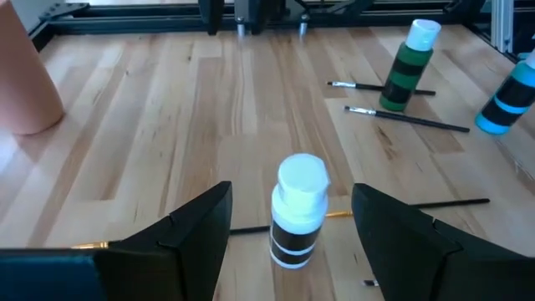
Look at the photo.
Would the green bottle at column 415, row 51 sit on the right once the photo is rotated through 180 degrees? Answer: no
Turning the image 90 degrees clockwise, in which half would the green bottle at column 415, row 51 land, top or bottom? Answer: bottom
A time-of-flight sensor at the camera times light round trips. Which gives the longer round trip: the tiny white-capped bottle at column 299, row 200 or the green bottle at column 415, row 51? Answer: the green bottle
